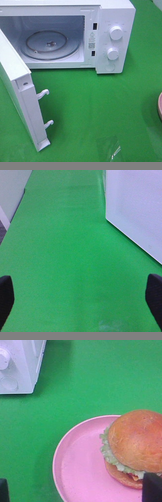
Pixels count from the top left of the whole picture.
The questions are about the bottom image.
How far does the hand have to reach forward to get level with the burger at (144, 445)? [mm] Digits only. 198
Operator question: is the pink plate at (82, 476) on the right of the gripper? Yes.
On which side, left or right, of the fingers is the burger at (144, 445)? right
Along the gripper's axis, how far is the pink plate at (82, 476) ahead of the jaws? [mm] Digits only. 249
